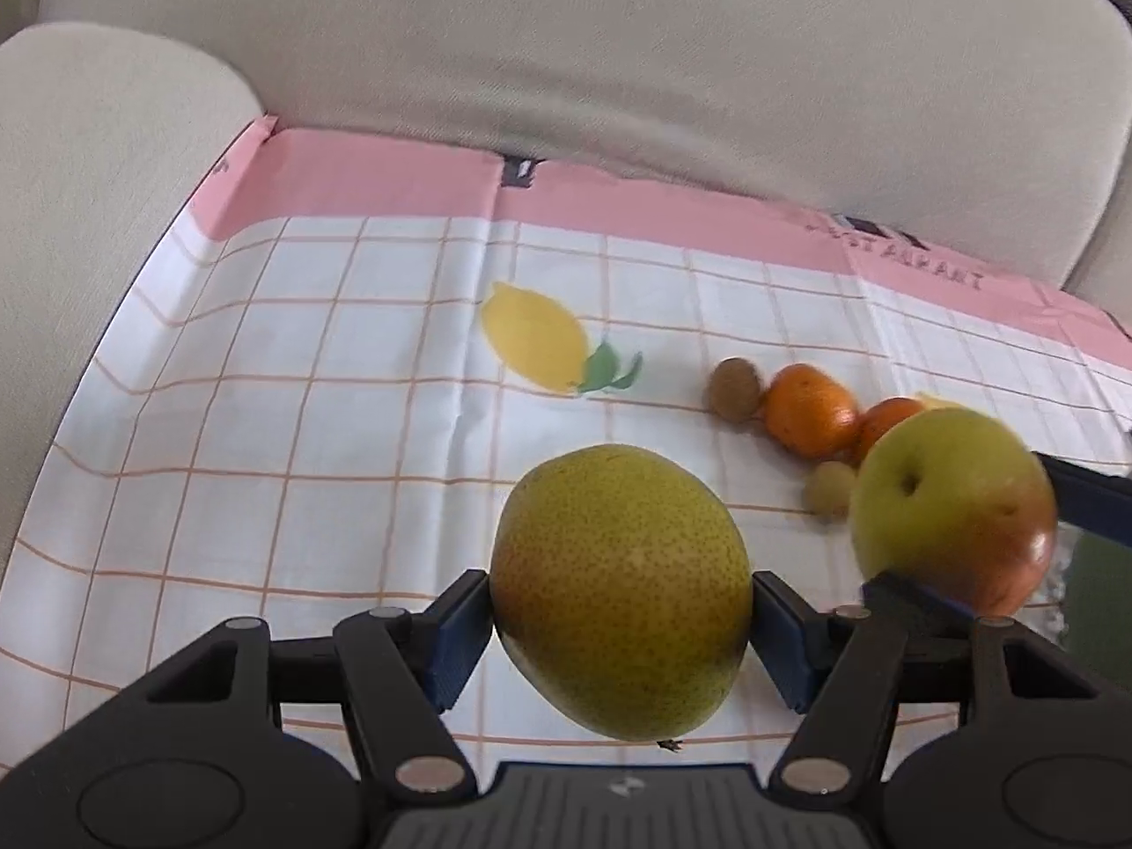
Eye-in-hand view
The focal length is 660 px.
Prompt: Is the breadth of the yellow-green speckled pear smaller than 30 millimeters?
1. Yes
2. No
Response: 2

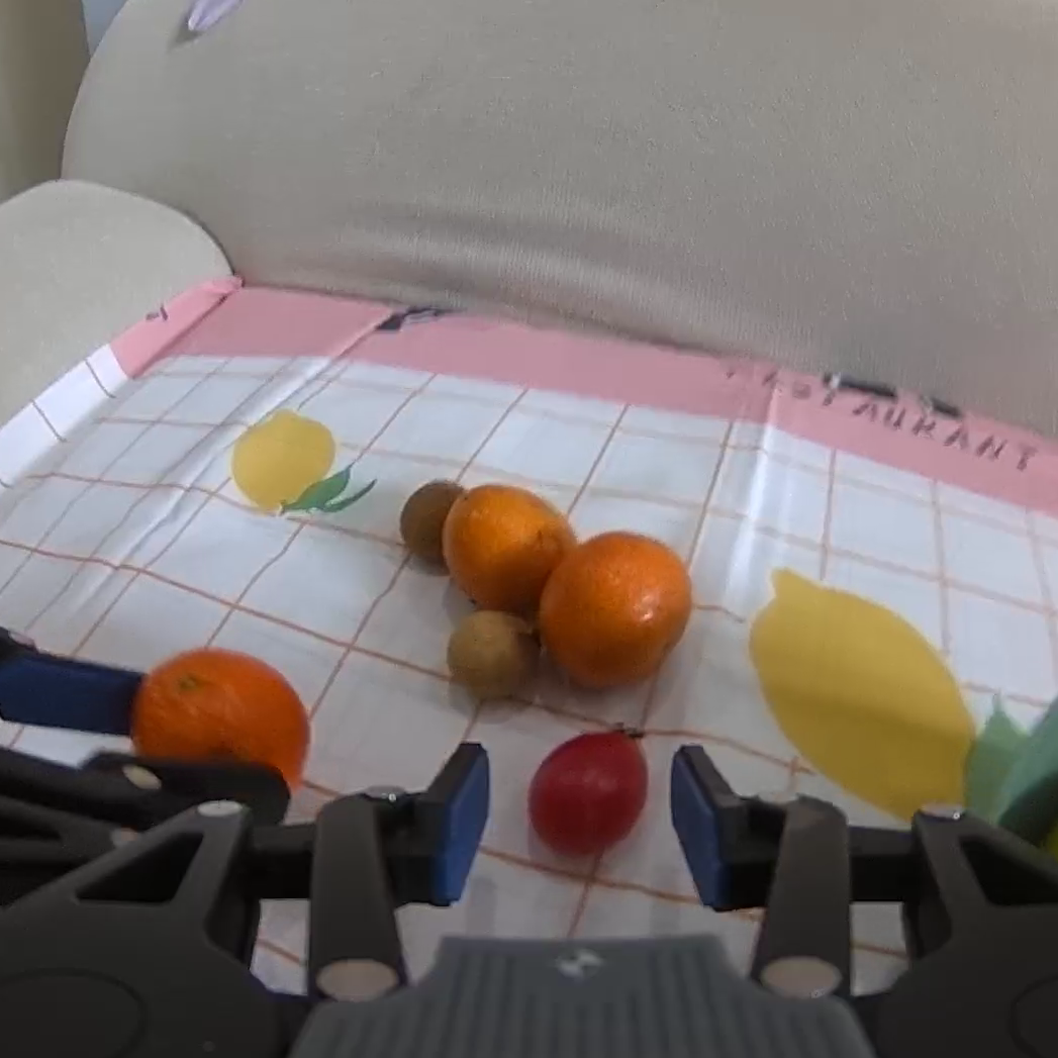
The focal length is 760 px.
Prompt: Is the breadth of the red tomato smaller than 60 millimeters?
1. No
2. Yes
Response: 2

